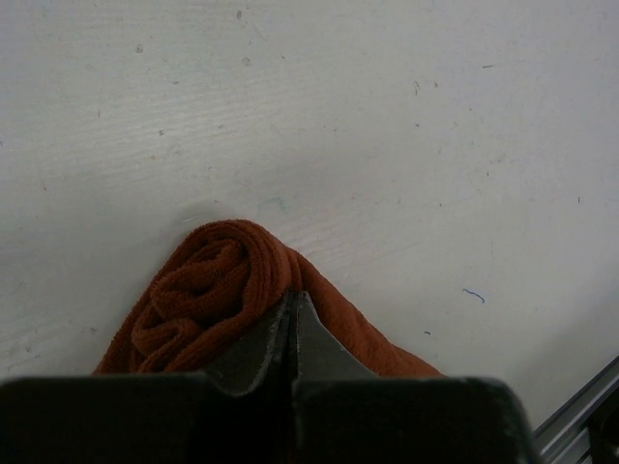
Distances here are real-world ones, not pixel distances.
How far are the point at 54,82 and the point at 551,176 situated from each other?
0.302 metres

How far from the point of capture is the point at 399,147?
202 mm

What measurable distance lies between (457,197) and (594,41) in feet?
0.624

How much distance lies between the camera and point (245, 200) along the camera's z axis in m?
0.163

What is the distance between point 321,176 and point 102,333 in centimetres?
11.3

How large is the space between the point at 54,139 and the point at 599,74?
0.368 m

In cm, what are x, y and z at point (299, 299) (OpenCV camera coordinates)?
(-0.6, 2.2, 13.2)

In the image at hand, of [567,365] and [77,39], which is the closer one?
[77,39]

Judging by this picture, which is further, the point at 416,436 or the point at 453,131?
the point at 453,131

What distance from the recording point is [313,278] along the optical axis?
0.148 metres

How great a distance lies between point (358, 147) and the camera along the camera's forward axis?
0.190 metres

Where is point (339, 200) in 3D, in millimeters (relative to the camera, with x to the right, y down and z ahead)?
(12, -17, 187)

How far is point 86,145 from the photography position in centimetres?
13.3

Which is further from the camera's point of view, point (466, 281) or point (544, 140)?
point (544, 140)

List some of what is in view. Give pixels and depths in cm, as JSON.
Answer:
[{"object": "rust-brown towel", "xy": [209, 290], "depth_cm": 12.3}]

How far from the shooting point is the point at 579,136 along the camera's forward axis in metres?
0.289

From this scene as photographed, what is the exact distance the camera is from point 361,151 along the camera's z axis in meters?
0.190

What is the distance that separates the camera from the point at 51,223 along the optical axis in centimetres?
13.0
